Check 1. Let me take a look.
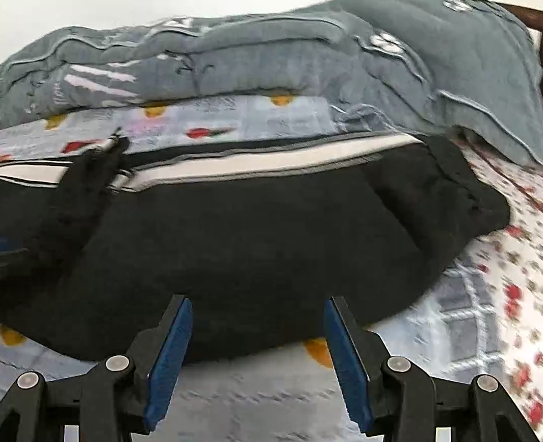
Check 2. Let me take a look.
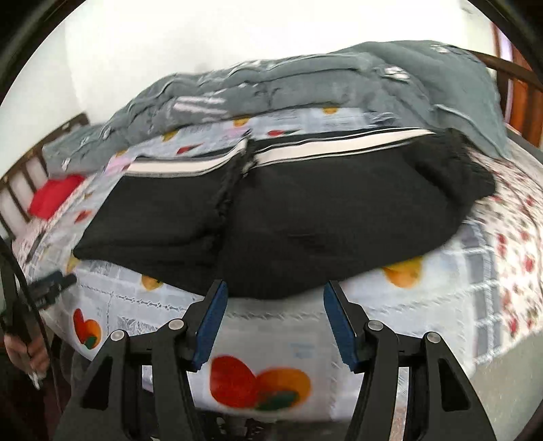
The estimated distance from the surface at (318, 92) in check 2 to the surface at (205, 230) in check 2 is 0.460 meters.
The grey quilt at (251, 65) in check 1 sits 0.510 meters from the camera.
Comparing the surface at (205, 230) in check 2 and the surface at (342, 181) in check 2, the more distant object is the surface at (342, 181) in check 2.
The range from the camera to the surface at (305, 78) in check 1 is 0.524 meters.
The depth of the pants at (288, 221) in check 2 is 0.203 meters.
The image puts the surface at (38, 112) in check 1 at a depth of 0.549 meters.
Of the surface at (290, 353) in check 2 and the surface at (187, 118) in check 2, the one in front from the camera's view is the surface at (290, 353) in check 2.
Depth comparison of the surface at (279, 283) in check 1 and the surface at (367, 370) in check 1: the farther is the surface at (279, 283) in check 1.
